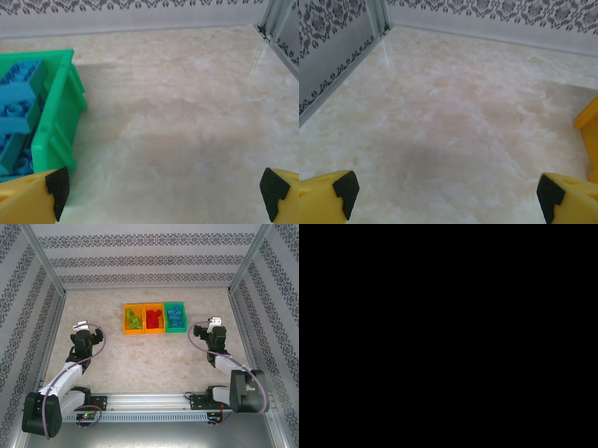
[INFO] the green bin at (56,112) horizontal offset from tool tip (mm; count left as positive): 100
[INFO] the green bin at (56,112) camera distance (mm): 186
